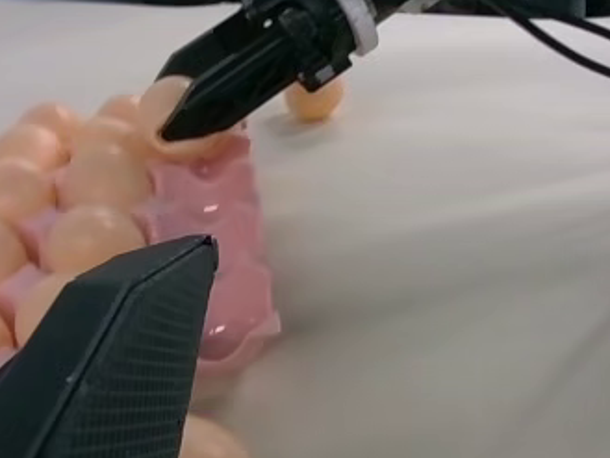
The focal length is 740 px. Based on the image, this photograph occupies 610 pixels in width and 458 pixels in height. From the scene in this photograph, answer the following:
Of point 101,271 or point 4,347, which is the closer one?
point 101,271

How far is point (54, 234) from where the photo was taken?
31.3cm

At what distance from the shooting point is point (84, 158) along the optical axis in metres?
0.369

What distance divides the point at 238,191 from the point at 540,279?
149 millimetres

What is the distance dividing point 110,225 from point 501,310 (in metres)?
0.170

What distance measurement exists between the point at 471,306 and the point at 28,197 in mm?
209

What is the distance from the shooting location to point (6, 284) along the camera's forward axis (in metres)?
0.311

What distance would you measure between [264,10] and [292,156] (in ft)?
0.510

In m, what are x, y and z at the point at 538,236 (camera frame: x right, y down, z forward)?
(0.123, 0.004, 0.375)

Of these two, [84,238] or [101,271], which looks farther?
[84,238]

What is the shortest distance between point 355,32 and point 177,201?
0.114 metres

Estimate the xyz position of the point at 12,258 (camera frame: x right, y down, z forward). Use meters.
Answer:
(-0.120, 0.012, 0.322)

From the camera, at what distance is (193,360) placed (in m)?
0.096

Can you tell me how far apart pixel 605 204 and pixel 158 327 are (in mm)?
373

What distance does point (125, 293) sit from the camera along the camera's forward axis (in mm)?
79

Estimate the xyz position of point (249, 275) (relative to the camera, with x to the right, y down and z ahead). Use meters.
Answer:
(-0.022, 0.019, 0.309)

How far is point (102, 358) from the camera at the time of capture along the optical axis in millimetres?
70

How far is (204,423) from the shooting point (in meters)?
0.218

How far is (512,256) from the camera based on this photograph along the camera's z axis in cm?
36.0

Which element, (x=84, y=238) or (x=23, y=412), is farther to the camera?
(x=84, y=238)

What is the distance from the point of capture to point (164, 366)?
8.5 cm
